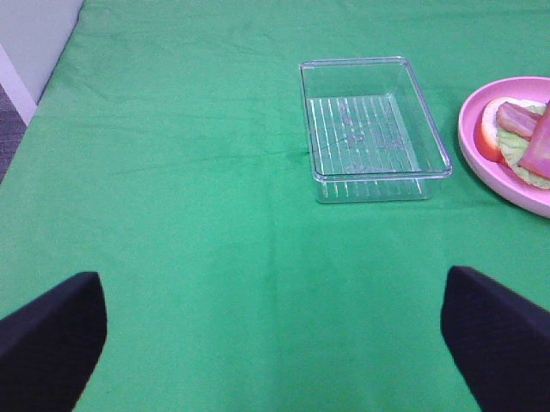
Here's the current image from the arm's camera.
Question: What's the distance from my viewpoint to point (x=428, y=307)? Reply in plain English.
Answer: Along the camera's viewing axis, point (x=428, y=307) is 373 mm out.

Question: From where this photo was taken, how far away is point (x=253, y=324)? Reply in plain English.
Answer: The camera is separated from point (x=253, y=324) by 365 mm.

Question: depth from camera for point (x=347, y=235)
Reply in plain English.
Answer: The depth of point (x=347, y=235) is 420 mm.

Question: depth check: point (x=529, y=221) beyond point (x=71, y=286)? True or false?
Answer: true

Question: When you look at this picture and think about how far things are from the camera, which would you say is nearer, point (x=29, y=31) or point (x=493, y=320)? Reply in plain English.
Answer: In the comparison between point (x=29, y=31) and point (x=493, y=320), the closer to the camera is point (x=493, y=320).

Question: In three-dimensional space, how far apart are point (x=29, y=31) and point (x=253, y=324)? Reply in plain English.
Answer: The 3D distance between point (x=29, y=31) and point (x=253, y=324) comes to 466 mm.

